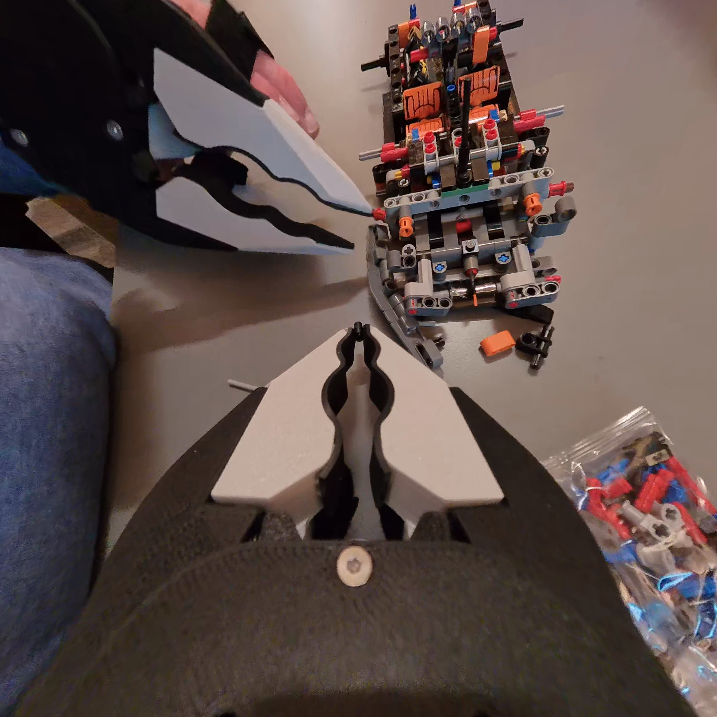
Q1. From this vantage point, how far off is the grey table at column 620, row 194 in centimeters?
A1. 17.5 centimetres.

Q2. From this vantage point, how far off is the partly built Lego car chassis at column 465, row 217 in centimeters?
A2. 17.1 centimetres.

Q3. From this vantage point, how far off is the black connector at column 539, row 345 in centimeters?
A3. 15.1 centimetres.

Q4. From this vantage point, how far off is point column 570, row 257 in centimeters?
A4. 16.8 centimetres.

